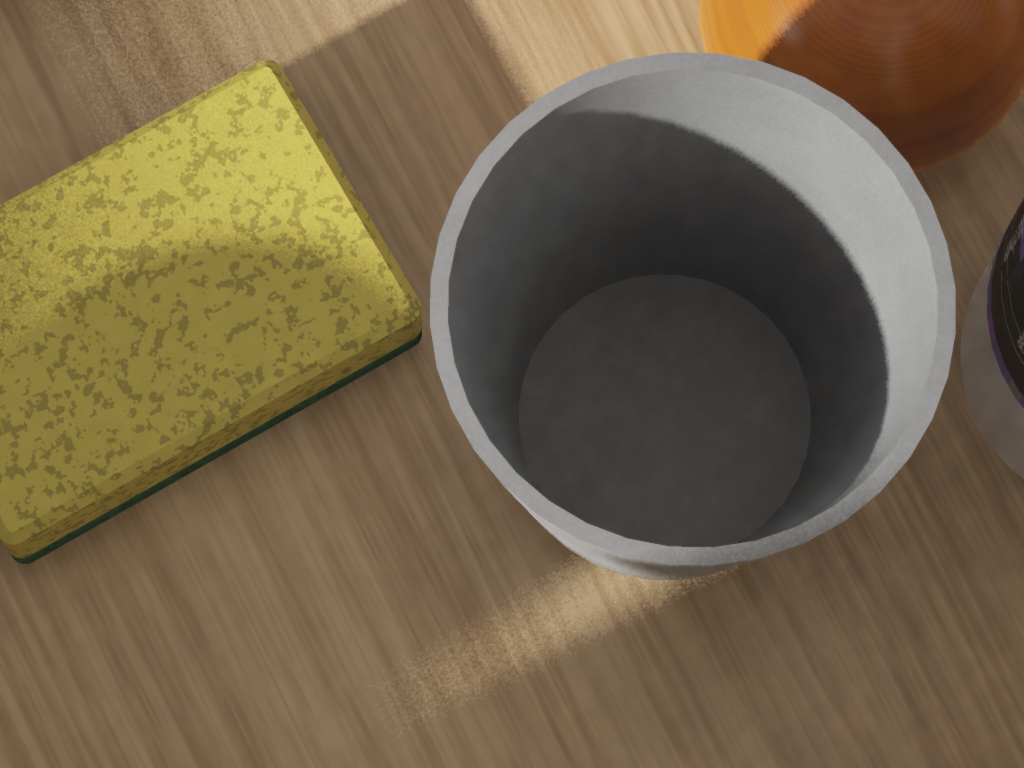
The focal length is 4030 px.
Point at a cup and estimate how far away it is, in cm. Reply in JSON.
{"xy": [691, 312], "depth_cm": 75.9}
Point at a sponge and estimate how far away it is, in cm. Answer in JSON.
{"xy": [180, 305], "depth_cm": 73.7}
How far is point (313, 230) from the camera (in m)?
0.740
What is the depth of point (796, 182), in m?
0.703
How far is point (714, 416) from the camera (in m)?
0.755
